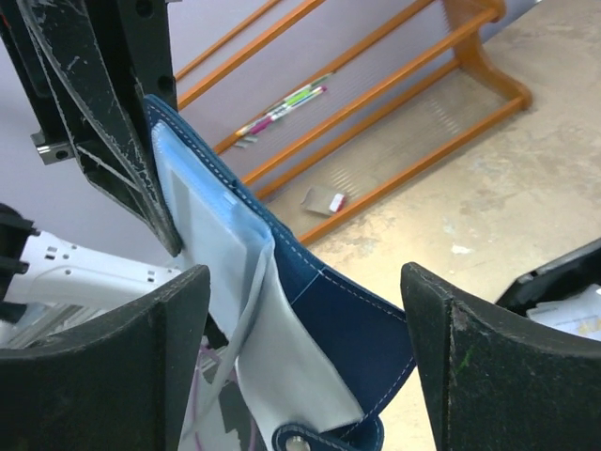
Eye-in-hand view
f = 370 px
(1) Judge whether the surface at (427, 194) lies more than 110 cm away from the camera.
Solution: no
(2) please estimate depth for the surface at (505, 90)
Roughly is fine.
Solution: roughly 58 cm
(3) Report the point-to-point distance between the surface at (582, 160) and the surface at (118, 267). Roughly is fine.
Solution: roughly 60 cm
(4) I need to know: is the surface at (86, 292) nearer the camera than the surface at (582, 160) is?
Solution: yes
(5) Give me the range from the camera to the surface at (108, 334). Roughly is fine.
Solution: roughly 8 cm
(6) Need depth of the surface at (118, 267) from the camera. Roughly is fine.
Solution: roughly 42 cm
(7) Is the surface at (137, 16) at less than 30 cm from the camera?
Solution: yes
